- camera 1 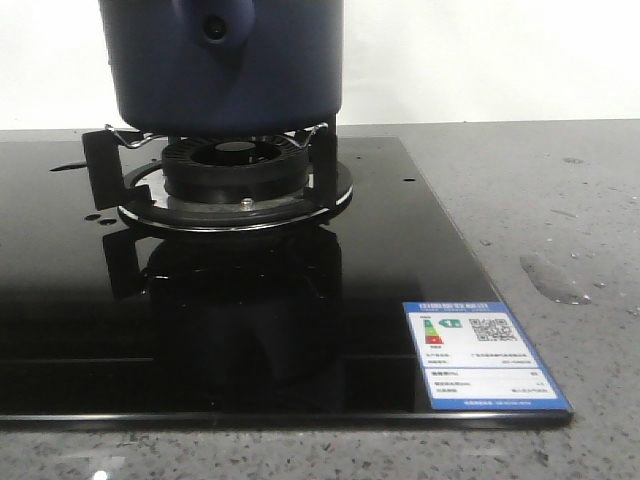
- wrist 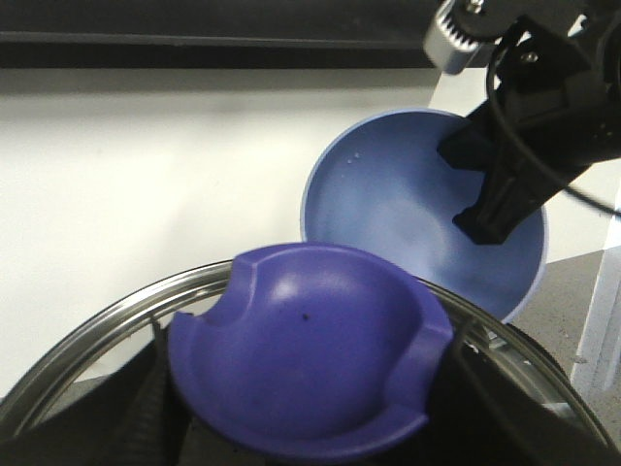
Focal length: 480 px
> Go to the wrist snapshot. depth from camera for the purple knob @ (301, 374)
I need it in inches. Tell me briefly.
Depth: 4.1 in.
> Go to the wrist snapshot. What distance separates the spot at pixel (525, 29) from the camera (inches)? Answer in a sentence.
Its depth is about 8.6 in.
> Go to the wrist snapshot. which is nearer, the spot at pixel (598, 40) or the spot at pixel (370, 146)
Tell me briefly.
The spot at pixel (598, 40), by the look of it.
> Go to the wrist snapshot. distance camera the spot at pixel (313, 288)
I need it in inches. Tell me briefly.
Roughly 4.7 in from the viewpoint.
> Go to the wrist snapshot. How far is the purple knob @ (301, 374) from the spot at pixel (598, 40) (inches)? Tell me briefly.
Looks like 8.1 in.
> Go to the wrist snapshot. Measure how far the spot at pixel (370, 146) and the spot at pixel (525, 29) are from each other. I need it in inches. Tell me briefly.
Estimated: 4.9 in.
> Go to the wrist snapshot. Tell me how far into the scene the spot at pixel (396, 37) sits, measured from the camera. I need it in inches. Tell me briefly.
Approximately 17.9 in.
